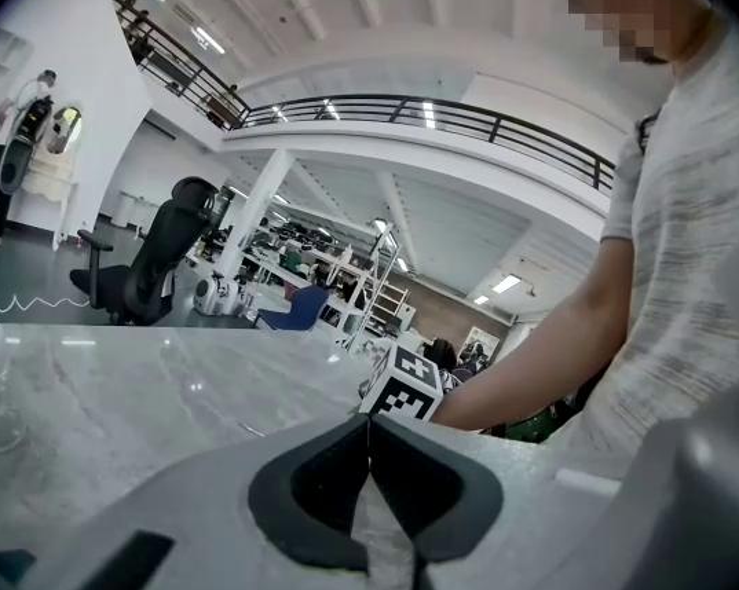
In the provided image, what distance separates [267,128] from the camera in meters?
2.817

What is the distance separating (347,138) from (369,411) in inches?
117.82

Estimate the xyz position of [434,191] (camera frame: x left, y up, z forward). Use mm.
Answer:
(-930, 1506, 2811)

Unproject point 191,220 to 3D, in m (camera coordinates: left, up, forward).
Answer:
(0.933, 0.412, 0.879)

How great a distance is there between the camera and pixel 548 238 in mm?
2219

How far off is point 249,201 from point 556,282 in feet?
16.844

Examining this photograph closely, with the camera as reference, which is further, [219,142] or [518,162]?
[219,142]

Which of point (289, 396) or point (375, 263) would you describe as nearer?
point (289, 396)

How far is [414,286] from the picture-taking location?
15.332 ft

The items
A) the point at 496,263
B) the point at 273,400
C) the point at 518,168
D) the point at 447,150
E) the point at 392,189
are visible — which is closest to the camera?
the point at 273,400

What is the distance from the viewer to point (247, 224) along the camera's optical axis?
2.711 meters

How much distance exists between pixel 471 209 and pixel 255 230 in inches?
124.28

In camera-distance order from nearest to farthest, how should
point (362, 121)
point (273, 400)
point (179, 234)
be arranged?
point (273, 400) → point (179, 234) → point (362, 121)

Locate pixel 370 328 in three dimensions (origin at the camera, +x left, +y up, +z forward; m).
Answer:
(-0.031, -0.721, 4.495)

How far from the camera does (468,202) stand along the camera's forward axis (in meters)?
2.626

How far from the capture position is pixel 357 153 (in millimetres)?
2229

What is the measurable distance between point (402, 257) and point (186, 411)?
15.529 ft

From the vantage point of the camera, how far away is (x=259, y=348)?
501 millimetres

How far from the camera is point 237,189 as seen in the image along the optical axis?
403.1 centimetres

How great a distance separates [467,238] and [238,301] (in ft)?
12.023

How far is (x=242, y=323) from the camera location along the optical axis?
231.1 cm

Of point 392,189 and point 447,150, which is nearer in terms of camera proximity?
point 447,150

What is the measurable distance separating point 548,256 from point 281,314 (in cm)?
364.2
